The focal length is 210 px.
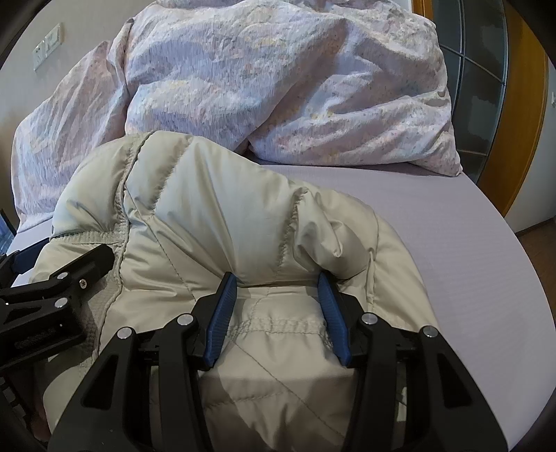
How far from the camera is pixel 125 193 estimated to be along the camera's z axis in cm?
11.4

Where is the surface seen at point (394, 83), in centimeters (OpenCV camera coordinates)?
(17.4, -21.0, 23.1)

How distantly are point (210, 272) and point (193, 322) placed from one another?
4.4 centimetres

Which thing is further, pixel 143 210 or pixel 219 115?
pixel 219 115

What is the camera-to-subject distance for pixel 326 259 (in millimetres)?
102

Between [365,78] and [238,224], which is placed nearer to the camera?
[238,224]

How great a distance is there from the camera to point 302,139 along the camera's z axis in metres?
0.271

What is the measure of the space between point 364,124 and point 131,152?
0.267m

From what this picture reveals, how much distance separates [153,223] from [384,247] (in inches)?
5.42

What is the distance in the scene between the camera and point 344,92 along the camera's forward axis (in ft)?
0.769

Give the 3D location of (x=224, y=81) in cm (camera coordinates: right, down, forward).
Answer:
(-7.0, -19.0, 23.1)

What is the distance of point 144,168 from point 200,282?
81 millimetres

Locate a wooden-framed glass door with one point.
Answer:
(487, 87)

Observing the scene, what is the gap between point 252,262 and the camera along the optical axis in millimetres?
109

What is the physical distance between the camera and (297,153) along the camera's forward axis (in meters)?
0.282

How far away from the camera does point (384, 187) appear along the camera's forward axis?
26.0 cm

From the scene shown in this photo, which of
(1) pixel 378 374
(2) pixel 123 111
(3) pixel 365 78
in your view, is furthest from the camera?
(2) pixel 123 111

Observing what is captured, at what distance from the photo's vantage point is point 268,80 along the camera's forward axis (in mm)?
221
